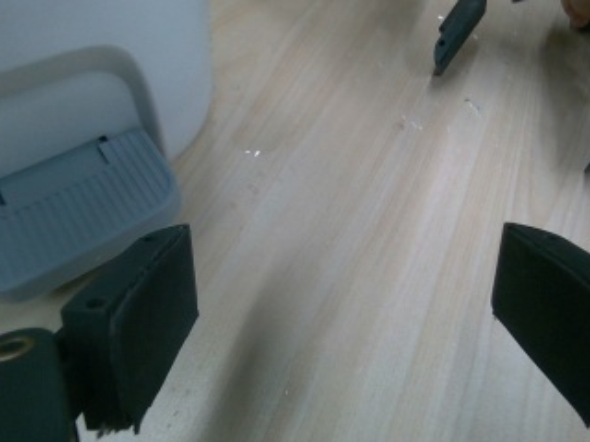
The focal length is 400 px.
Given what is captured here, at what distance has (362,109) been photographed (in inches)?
8.23

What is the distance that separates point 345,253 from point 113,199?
91 mm

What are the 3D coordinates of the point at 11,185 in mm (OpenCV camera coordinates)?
(-93, -12, 134)

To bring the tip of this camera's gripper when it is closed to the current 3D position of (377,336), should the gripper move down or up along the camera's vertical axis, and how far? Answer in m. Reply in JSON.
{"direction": "down", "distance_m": 0.037}

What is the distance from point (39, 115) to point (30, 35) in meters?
0.034

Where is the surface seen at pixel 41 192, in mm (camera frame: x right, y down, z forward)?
(-83, -9, 133)

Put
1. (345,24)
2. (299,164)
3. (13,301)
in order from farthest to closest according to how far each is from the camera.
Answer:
(345,24) > (299,164) > (13,301)

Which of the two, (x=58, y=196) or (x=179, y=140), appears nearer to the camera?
(x=58, y=196)

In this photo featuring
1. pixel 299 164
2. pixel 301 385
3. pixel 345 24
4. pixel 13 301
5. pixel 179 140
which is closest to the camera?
pixel 13 301

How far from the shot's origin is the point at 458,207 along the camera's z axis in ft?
0.614

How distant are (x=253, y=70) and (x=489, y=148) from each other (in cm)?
13.1

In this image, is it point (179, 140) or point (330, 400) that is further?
point (179, 140)

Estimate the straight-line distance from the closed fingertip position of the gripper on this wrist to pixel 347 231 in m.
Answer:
0.062

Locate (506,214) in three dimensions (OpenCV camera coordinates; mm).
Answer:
(101, -3, 188)

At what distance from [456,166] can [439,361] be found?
0.097 metres

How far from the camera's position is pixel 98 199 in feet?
0.435

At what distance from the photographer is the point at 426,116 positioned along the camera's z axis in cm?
21.2

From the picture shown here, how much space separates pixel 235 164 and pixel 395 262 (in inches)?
3.29

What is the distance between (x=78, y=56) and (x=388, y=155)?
13.8 cm

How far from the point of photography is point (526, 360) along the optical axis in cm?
15.6

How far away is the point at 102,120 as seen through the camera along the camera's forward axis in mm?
137

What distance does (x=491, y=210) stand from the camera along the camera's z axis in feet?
0.617

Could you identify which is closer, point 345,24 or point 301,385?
point 301,385

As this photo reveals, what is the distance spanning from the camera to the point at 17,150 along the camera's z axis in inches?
5.00

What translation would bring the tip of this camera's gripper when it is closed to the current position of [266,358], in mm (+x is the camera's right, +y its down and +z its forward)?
(-23, 43, 33)

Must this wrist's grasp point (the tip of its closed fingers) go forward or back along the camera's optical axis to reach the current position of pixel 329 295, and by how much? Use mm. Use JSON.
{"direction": "forward", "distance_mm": 47}

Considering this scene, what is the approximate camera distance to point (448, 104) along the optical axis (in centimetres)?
21.9
